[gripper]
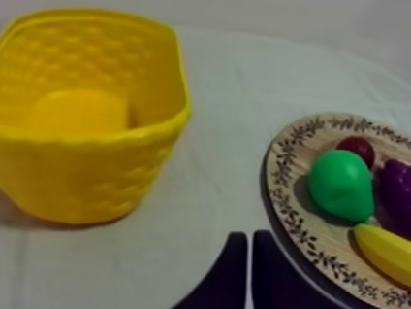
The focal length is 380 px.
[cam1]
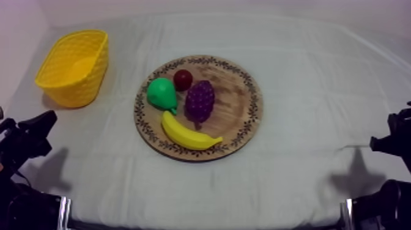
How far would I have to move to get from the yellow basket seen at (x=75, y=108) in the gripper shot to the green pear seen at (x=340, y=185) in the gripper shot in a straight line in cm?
31.4 cm

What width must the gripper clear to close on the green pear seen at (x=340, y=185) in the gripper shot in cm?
6.7 cm

